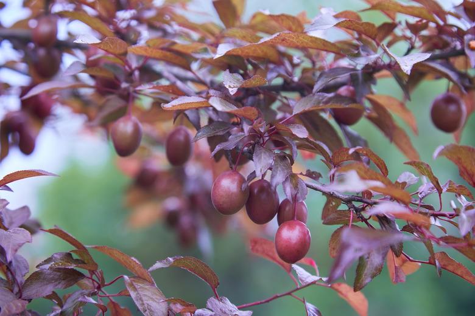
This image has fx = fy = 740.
- Work out how far the leaf near (360, 247) is from the camera's viewpoint. Report lengths in mm. Return JSON.
- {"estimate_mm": 394}
- Checking: how far is the tree branch near (340, 195) from my camera right now? Report lengths in mm. Return JSON.
- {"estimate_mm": 512}
- Estimate depth: the cluster of plums near (265, 211). Report lengths in mm. Return JSON.
- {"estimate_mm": 525}
